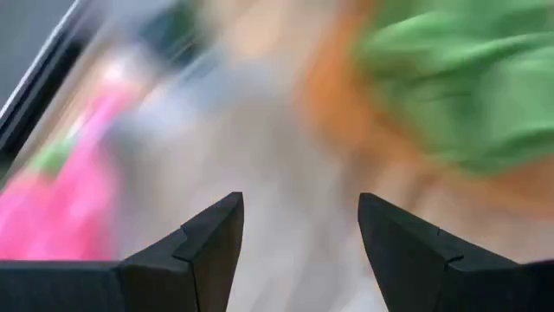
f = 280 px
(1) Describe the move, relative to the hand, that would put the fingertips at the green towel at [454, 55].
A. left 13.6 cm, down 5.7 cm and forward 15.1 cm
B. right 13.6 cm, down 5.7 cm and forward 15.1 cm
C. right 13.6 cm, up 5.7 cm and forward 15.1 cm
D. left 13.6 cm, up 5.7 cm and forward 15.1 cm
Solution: C. right 13.6 cm, up 5.7 cm and forward 15.1 cm
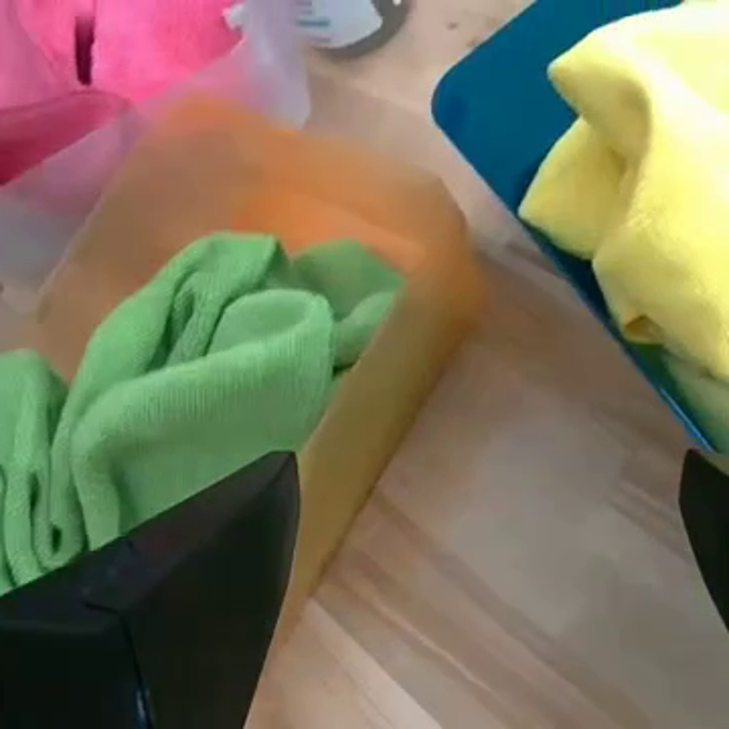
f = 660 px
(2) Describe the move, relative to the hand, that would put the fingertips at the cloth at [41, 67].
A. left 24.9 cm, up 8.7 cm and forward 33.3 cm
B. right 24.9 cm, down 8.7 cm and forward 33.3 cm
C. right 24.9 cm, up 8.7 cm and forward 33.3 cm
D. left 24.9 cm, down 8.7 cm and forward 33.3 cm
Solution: A. left 24.9 cm, up 8.7 cm and forward 33.3 cm
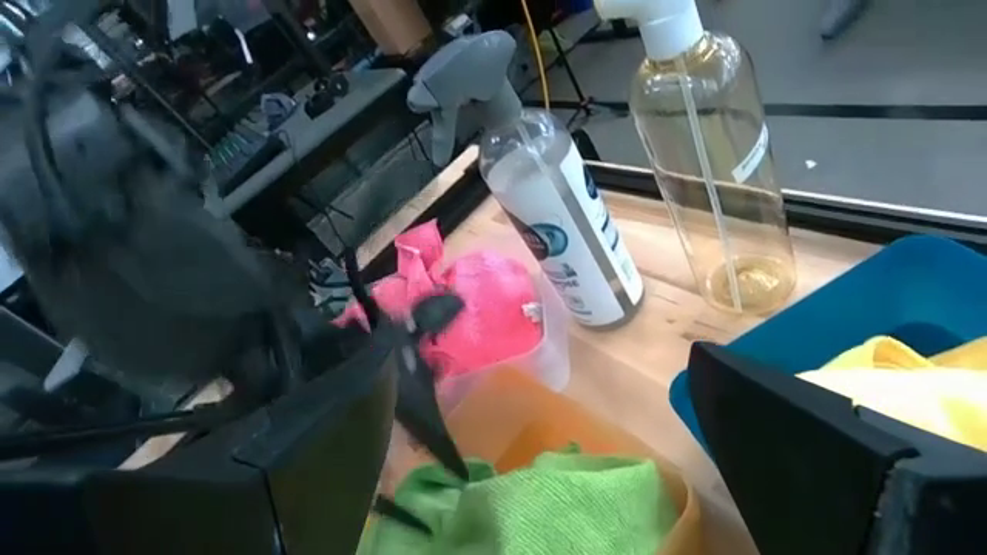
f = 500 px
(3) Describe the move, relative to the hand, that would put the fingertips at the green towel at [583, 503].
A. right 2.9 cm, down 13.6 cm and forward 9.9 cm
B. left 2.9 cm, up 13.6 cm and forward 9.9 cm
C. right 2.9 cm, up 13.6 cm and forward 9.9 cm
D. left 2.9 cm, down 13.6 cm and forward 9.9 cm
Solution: A. right 2.9 cm, down 13.6 cm and forward 9.9 cm
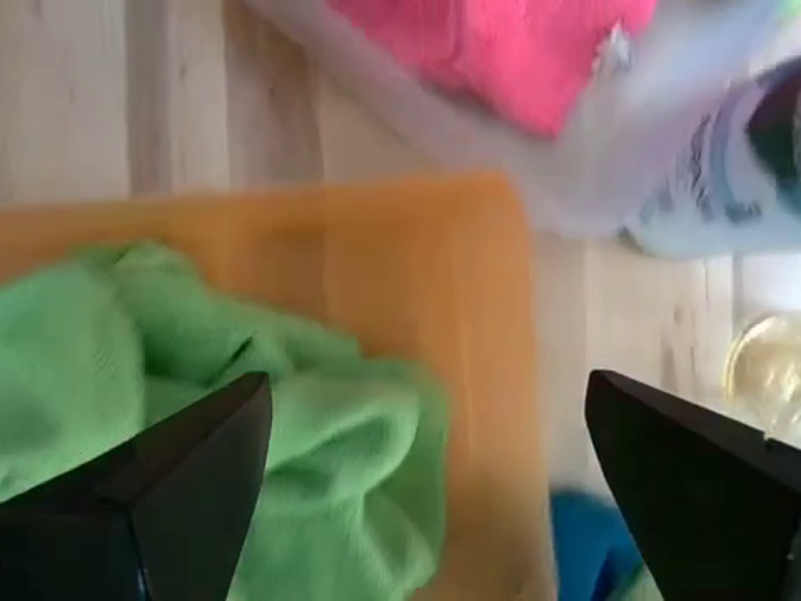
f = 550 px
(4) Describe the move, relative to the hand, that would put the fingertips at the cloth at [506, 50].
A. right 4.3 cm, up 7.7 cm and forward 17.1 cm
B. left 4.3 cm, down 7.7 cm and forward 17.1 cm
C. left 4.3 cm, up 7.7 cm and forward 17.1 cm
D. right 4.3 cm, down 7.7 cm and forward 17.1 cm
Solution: A. right 4.3 cm, up 7.7 cm and forward 17.1 cm
